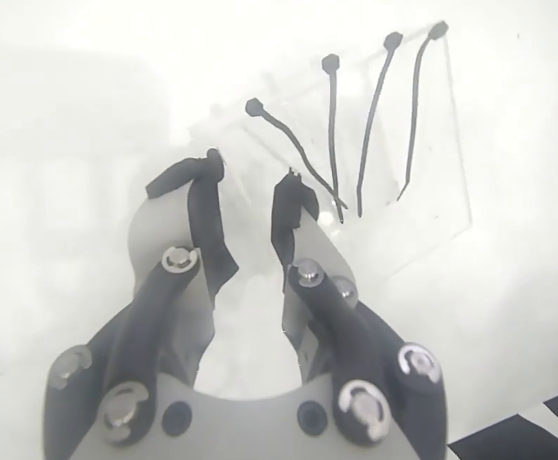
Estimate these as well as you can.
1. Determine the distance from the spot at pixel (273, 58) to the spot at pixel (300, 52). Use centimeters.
Roughly 1.4cm.
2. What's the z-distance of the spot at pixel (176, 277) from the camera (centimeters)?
It's 8.2cm away.
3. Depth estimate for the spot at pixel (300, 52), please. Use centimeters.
Roughly 13.7cm from the viewpoint.
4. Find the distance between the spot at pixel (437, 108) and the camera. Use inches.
About 7.0in.
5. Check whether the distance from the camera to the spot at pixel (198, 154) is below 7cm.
No
